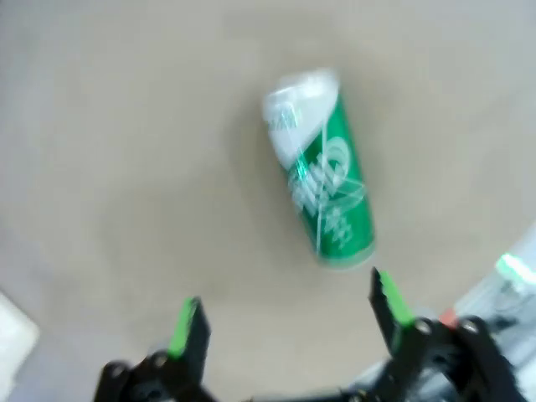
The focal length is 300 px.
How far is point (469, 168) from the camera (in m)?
0.251
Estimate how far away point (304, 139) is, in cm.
18.4
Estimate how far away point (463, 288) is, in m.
0.313
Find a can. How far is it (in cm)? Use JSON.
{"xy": [322, 172], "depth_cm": 19.4}
